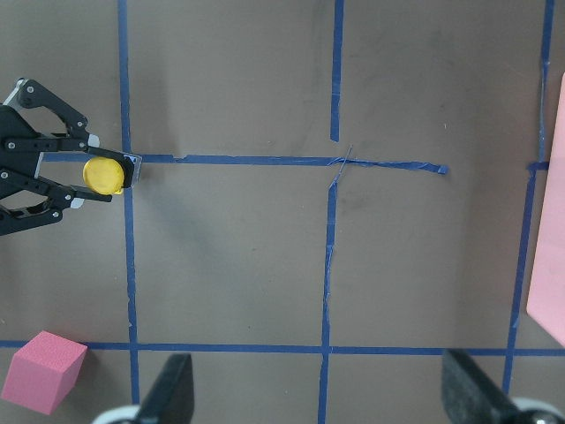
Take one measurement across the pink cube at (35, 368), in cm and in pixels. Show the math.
True span ≈ 7.9 cm
Edges: (11, 360), (74, 383)
Apparent span = √((74 − 11)² + (383 − 360)²) = 67 px
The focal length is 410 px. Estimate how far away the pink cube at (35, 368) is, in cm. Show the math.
Depth = focal length × true span ÷ apparent span = 410 × 7.9 ÷ 67 = 48.3 cm
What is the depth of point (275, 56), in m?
0.461
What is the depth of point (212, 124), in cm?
47.3
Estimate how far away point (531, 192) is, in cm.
48.6
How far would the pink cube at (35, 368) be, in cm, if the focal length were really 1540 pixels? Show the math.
Depth = focal length × true span ÷ apparent span = 1540 × 7.9 ÷ 67 = 181.6 cm
